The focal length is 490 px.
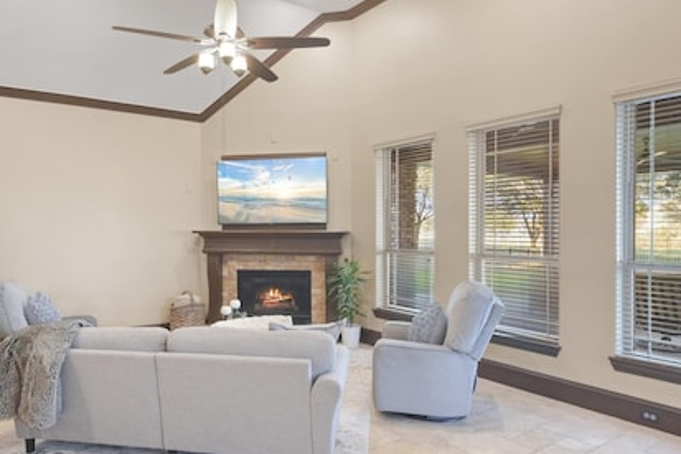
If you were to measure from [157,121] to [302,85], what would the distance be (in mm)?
2124

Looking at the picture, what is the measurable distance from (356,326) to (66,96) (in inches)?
185

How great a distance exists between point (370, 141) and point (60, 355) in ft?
14.4

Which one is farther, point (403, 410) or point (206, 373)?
point (403, 410)

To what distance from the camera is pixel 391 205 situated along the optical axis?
6199 millimetres

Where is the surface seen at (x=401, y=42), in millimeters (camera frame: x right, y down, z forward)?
(670, -2135, 5813)

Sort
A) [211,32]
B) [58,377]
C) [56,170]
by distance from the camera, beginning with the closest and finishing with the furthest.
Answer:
[58,377], [211,32], [56,170]

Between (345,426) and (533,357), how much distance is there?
1986mm

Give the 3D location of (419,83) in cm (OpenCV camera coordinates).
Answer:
(85, -160, 563)

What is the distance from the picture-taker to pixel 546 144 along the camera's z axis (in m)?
4.63

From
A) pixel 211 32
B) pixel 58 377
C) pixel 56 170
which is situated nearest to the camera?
pixel 58 377

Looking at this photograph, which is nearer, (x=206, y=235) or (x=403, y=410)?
(x=403, y=410)

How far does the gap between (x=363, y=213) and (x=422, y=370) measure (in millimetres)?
2908

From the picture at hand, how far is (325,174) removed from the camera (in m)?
6.50

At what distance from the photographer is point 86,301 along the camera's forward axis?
6050mm

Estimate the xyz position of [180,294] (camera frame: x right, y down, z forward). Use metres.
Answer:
(-2.31, 0.97, 6.79)

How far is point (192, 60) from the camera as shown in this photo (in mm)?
3972

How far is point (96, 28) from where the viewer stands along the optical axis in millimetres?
5290

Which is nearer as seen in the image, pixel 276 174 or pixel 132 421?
pixel 132 421

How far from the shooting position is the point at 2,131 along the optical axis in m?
5.38

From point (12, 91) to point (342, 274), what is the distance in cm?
456

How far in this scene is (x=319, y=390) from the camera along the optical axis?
283 centimetres

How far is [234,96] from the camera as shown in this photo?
6.84 m
